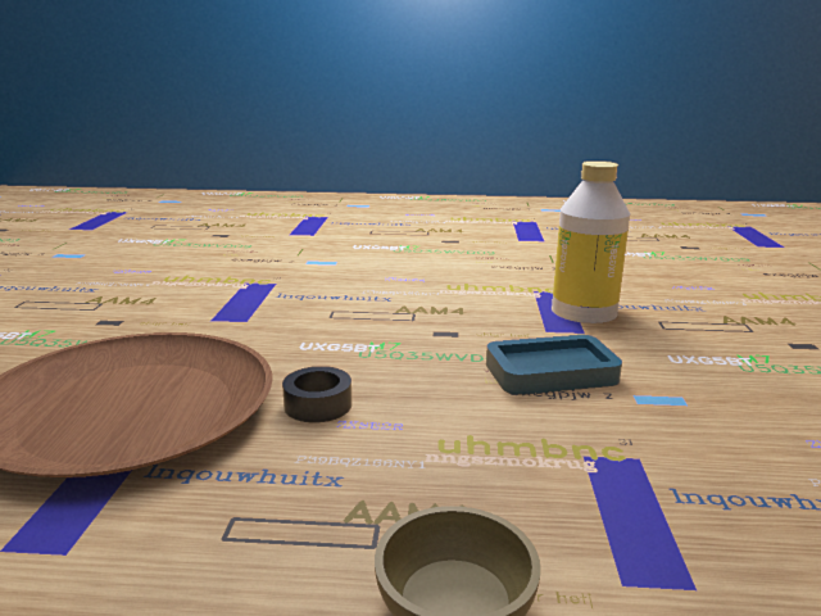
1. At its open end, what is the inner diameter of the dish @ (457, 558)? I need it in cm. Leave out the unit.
6.5
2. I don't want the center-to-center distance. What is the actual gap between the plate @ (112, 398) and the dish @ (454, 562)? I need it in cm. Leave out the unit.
14.2
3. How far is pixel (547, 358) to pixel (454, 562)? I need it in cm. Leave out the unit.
23.9
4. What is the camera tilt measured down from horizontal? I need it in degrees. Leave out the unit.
21
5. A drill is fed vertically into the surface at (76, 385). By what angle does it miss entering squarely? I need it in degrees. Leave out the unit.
2
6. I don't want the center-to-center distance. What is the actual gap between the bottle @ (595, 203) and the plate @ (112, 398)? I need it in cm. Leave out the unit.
28.3
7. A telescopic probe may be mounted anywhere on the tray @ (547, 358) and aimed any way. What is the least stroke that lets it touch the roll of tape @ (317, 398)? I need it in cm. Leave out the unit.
11.2
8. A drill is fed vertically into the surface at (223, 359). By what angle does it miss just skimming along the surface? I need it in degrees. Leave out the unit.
65
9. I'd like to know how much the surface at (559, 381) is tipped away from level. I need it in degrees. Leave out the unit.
90
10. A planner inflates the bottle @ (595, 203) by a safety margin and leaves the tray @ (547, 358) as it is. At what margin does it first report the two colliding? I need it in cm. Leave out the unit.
6.8
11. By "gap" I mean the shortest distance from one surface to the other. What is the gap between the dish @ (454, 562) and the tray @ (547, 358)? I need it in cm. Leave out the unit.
17.3
